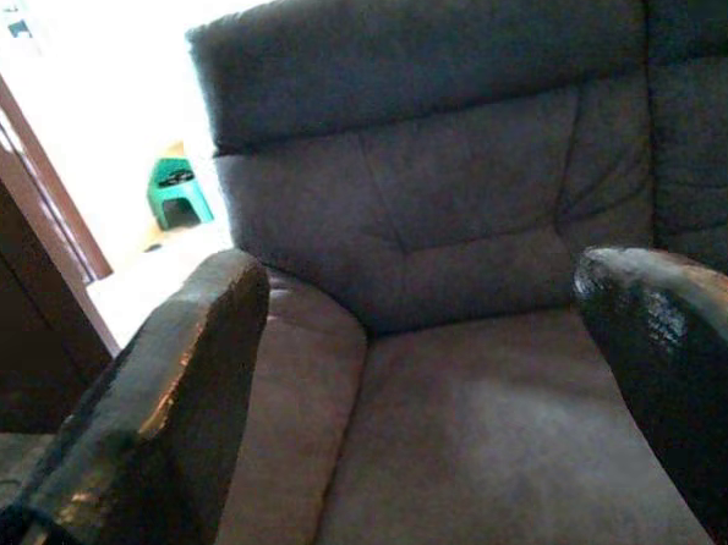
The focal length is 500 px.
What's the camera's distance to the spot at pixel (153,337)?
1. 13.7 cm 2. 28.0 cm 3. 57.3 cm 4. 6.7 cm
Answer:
4. 6.7 cm
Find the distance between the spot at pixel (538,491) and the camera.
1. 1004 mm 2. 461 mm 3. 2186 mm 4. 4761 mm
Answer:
2. 461 mm
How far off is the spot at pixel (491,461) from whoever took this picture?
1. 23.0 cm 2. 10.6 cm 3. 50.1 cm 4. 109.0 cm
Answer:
3. 50.1 cm
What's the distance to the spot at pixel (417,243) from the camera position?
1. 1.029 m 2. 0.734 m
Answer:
2. 0.734 m
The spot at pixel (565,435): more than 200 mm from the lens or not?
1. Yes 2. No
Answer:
1. Yes
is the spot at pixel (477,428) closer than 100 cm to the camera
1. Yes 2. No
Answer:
1. Yes
